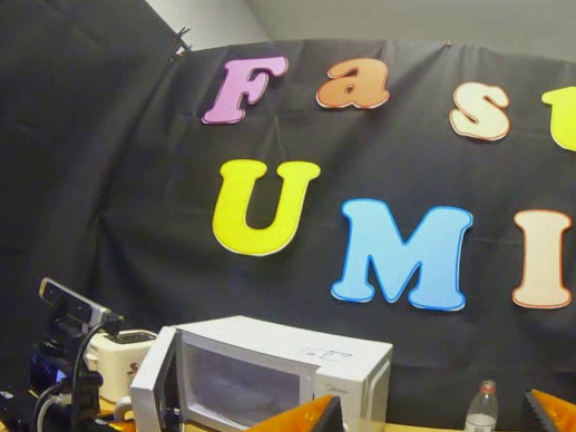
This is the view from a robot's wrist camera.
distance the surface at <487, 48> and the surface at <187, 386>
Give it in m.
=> 1.379 metres
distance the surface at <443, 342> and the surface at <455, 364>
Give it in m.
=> 0.070 metres
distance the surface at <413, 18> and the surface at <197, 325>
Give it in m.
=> 2.446 metres
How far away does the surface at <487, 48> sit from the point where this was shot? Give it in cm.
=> 95.5 centimetres
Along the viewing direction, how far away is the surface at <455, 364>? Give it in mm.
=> 715 millimetres
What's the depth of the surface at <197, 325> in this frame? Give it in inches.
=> 28.7 inches
